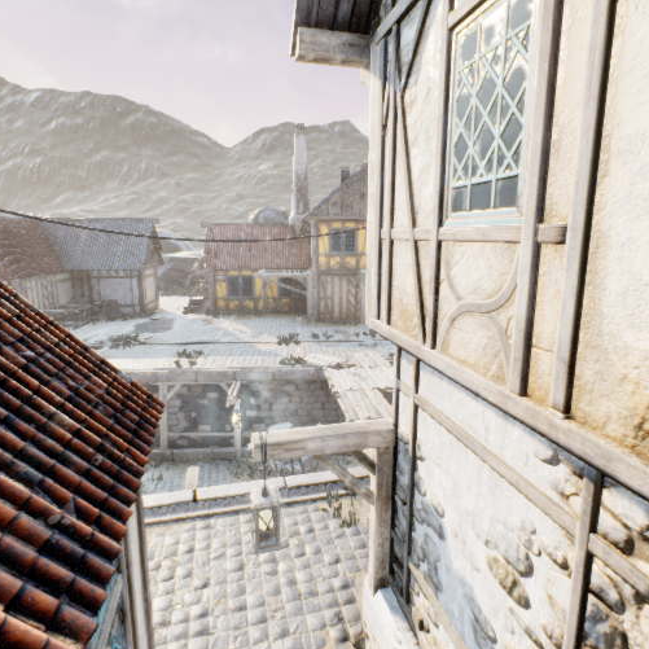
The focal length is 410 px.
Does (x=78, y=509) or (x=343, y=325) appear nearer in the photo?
(x=78, y=509)

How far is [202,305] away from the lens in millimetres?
27273

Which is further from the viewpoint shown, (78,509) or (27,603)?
(78,509)

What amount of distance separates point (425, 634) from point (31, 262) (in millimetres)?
25147

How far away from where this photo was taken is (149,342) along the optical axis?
63.6 ft

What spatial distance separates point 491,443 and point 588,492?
2.76 ft

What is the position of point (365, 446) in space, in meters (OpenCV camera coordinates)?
(0.43, 1.28, 4.43)

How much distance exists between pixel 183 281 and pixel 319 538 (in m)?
34.2

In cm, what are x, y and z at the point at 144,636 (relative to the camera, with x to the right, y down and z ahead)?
(-174, 299, 408)

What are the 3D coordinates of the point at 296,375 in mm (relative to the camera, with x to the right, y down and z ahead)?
(-1092, 1883, 15715)

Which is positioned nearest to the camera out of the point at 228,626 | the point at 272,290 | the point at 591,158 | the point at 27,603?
the point at 591,158

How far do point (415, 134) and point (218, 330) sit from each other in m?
19.8

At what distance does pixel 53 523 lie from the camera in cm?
256

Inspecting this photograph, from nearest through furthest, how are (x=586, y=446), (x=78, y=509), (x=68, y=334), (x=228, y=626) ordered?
(x=586, y=446), (x=78, y=509), (x=68, y=334), (x=228, y=626)

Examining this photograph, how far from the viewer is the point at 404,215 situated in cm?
371

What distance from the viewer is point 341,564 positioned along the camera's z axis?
6589 millimetres

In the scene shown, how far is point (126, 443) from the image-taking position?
375 cm

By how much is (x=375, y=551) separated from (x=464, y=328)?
125 inches

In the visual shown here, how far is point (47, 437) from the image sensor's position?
10.3 ft

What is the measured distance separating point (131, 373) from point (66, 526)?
45.3 ft

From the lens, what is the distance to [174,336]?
20908mm

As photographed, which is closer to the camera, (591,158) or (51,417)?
(591,158)

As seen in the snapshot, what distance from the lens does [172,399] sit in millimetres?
15641
